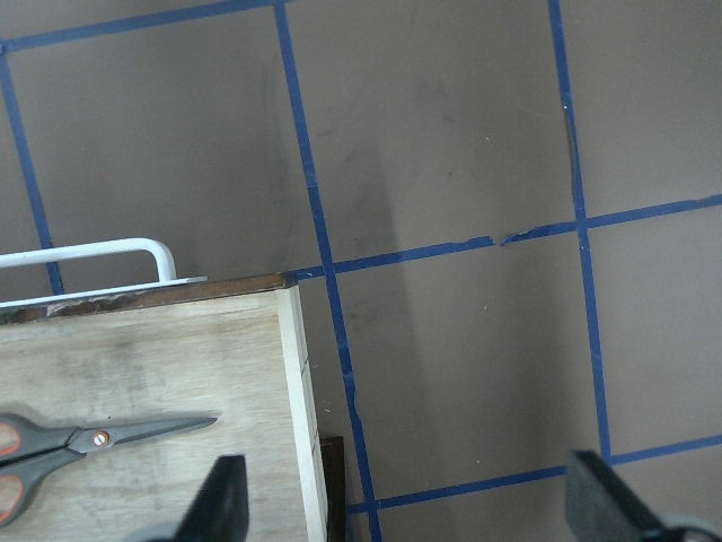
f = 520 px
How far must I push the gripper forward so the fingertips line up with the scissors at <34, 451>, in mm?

191 millimetres

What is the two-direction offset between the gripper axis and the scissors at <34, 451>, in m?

left: 0.239 metres, then down: 0.083 metres

